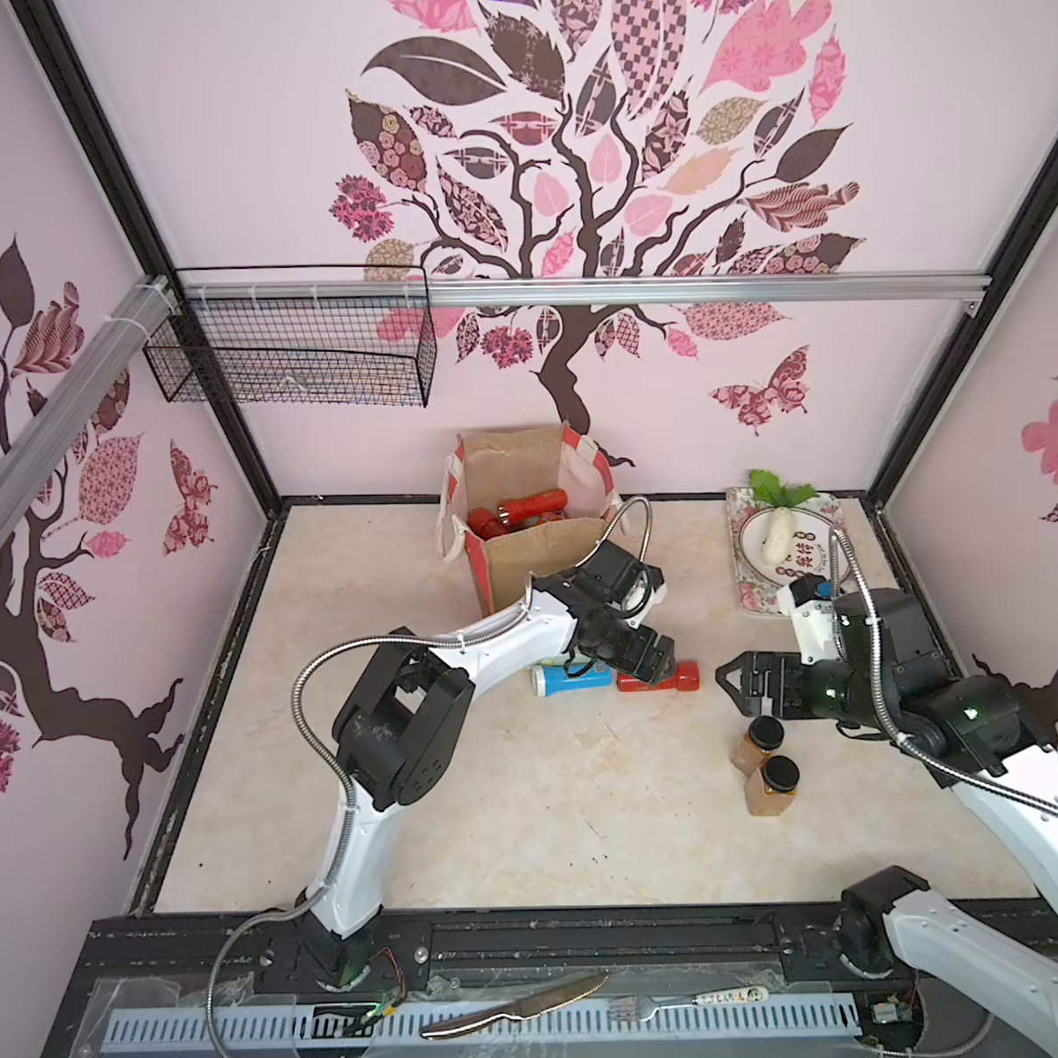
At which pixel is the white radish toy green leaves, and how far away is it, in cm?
(783, 500), 119.1 cm
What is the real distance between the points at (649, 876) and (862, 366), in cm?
88.6
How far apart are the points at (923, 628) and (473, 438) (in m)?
0.68
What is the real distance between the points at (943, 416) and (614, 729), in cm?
78.0
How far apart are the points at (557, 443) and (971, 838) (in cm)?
80.2
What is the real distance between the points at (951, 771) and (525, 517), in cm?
75.2
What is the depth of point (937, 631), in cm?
110.5
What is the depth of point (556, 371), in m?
1.08
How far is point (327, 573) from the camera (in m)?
1.14
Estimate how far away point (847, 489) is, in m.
1.28
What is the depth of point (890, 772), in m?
0.90
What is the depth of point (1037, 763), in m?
0.47
